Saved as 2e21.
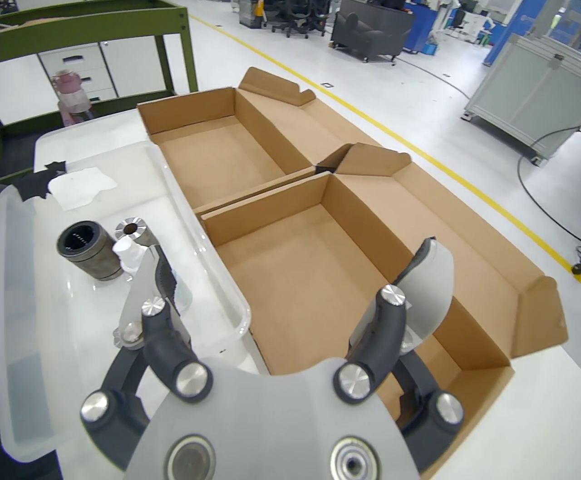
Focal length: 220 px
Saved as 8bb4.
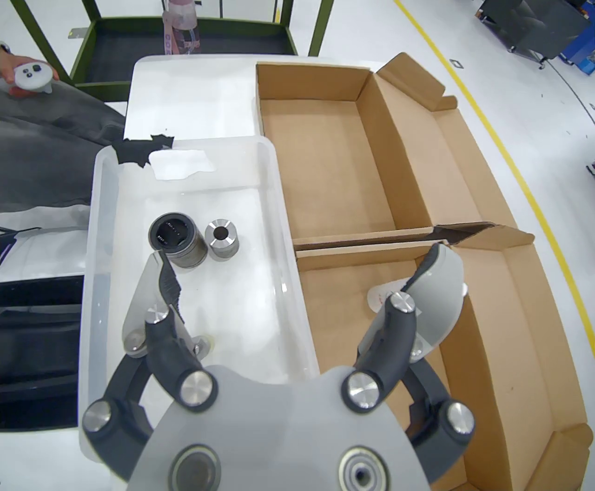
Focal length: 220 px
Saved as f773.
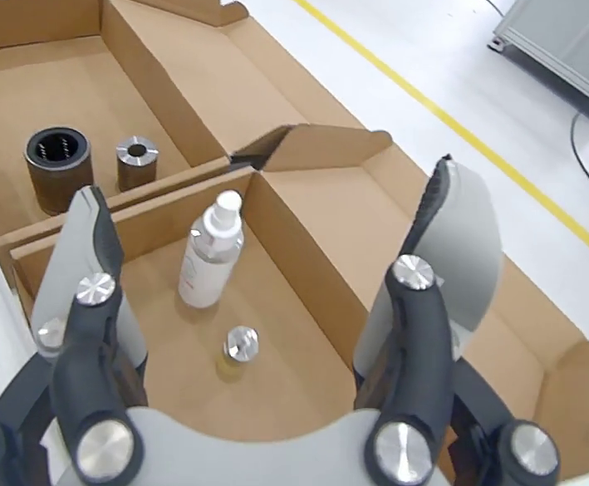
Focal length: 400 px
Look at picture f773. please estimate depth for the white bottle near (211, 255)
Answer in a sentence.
The depth is 28.5 centimeters.

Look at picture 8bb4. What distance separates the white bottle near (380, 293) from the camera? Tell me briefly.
Around 28.7 centimeters.

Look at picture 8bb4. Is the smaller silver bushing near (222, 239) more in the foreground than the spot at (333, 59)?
Yes

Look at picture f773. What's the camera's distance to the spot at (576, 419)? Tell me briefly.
Somewhere near 34.1 centimeters.

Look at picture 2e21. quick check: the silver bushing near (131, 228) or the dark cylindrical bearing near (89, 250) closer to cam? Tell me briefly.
Going with the dark cylindrical bearing.

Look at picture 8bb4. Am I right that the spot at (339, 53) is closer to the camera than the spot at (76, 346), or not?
No

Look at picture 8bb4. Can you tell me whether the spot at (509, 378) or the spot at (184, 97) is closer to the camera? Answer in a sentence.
That would be the spot at (509, 378).

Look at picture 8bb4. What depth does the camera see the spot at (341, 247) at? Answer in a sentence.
I'd estimate 26.7 centimeters.

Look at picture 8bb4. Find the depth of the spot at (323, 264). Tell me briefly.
30.3 centimeters or so.

